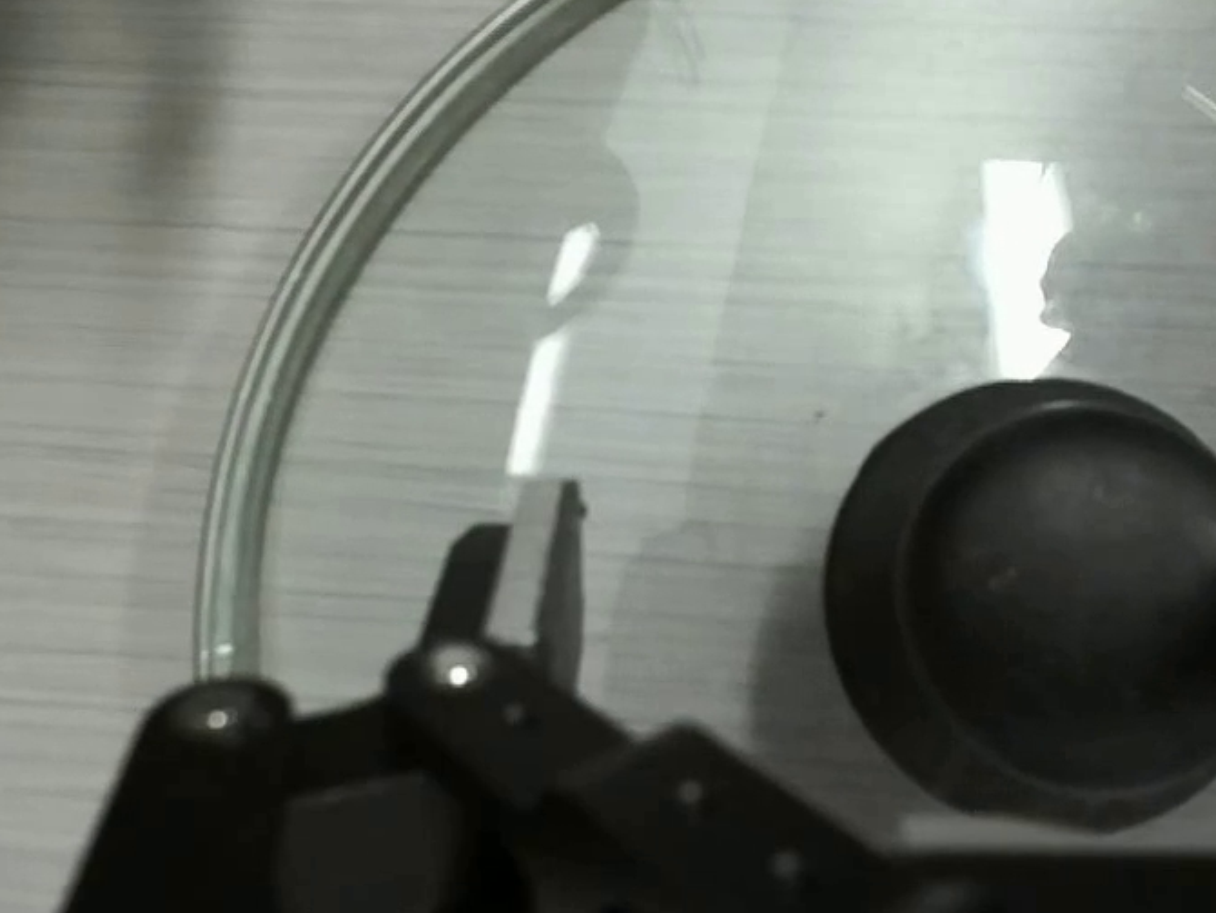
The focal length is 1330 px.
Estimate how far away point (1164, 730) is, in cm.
16.5
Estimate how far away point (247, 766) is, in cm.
10.1
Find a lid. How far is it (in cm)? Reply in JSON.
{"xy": [982, 117], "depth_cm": 23.2}
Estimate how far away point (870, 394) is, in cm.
22.6
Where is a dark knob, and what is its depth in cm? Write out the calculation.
Position in the image: (1055, 565)
Edge pixels: (1026, 814), (1089, 383)
Size in the image = √((1089 - 1026)² + (814 - 383)²) = 436 px
Real size ≈ 5.7 cm
Depth = focal length × real size / size in the image = 1330 × 5.7 / 436 = 17.4 cm
